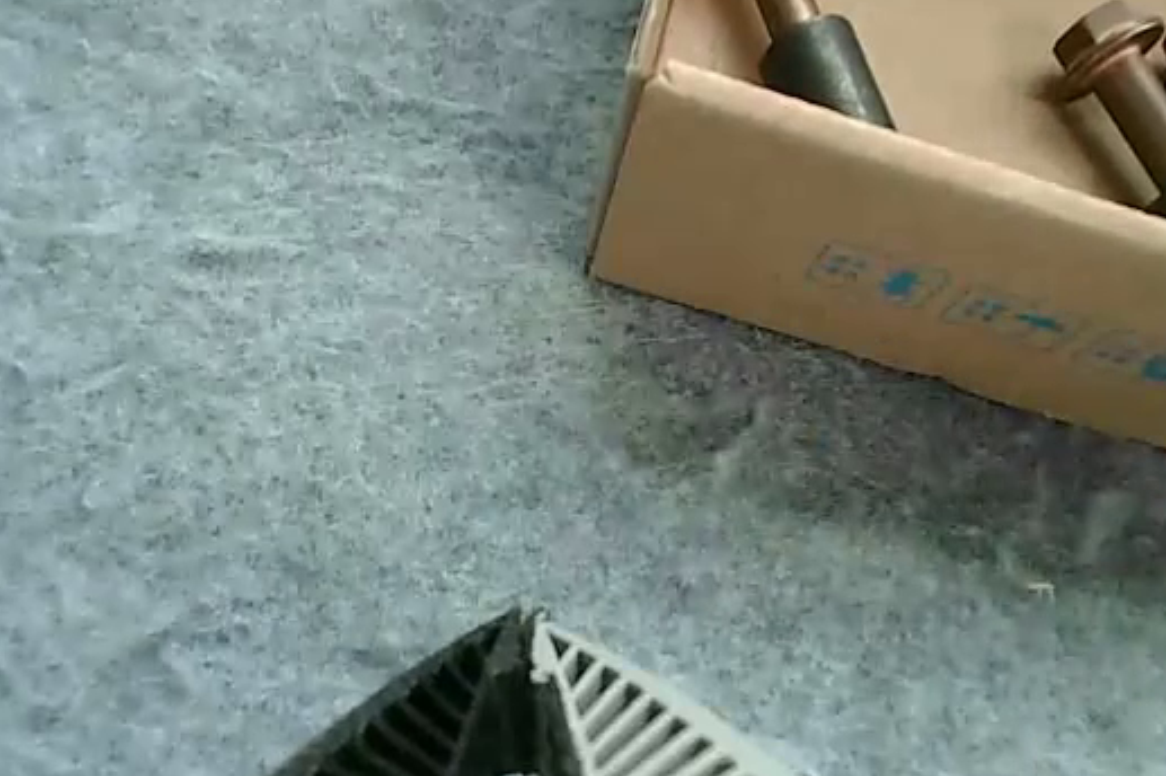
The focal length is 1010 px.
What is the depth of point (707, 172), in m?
0.141
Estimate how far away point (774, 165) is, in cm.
13.6
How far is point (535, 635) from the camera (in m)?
0.124
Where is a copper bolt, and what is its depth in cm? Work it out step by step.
Location: (1106, 48)
Edges: (1095, 9), (1153, 180)
Apparent size = sqrt((1153 - 1095)^2 + (180 - 9)^2) = 181 px
Physical size: about 3.4 cm
Distance = focal length * physical size / apparent size = 1010 * 3.4 / 181 = 19.0 cm
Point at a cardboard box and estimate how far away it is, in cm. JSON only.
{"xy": [959, 247], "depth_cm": 14.3}
